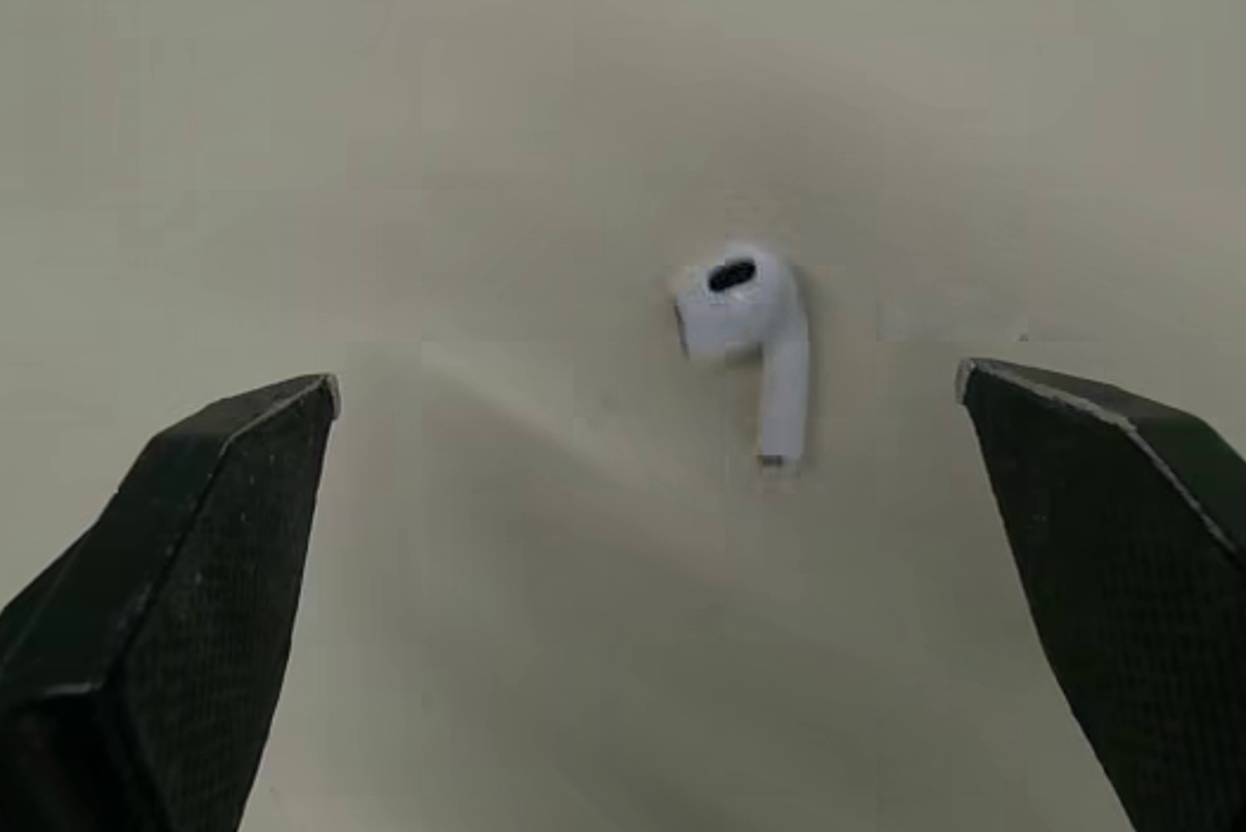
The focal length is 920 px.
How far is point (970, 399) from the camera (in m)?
0.101
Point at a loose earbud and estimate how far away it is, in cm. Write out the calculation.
Location: (744, 325)
Edge pixels: (688, 354), (808, 354)
Span in pixels = 808 − 688 = 120 px
Actual span ≈ 1.7 cm
Depth = focal length × actual span / span in pixels = 920 × 1.7 / 120 = 13.0 cm
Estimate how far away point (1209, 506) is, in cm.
6.5
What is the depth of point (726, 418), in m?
0.130
